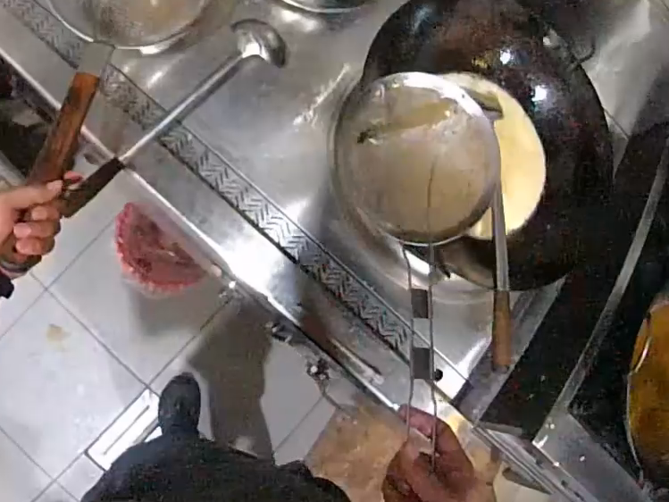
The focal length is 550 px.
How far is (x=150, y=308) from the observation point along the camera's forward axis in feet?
4.360

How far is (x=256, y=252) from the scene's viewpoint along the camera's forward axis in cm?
80.5

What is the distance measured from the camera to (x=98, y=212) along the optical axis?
1.331 metres

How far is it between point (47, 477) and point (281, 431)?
26.22 inches

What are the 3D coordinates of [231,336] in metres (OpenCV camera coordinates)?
(-0.265, 0.227, 1.420)

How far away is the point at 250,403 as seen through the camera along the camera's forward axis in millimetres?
1462

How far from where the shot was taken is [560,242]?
94.6 cm

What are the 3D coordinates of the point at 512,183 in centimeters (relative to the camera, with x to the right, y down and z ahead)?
(29.8, -10.5, 87.4)

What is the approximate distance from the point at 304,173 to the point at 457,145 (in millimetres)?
369

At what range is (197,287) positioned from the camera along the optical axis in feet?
4.224

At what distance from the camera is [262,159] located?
2.813ft

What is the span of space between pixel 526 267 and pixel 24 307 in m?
1.244

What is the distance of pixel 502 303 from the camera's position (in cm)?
70.5

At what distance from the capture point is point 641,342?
0.737 metres

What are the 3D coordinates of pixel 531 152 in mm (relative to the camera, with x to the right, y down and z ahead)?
(338, -156, 876)
